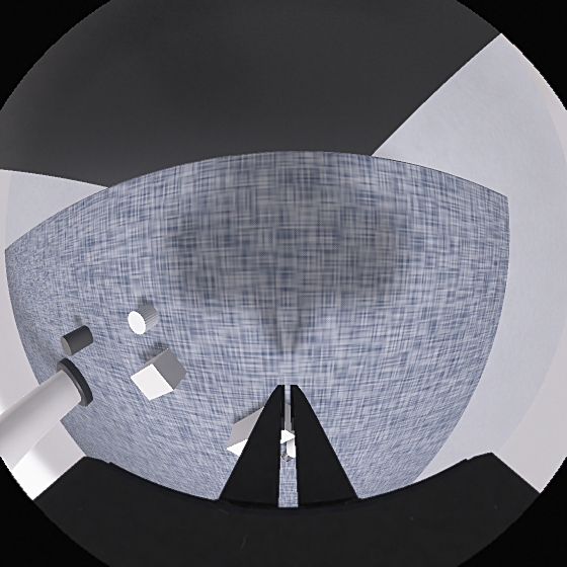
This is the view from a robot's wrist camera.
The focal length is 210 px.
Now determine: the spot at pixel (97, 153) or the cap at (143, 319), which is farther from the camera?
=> The spot at pixel (97, 153)
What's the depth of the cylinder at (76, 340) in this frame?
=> 14.7 centimeters
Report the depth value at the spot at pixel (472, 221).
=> 13.5 centimeters
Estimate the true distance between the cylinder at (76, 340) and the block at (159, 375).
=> 13.7 centimeters
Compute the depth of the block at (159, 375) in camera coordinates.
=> 14.1 centimeters
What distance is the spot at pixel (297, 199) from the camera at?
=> 14.1 centimeters
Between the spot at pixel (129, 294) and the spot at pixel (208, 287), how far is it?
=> 9.0 centimeters
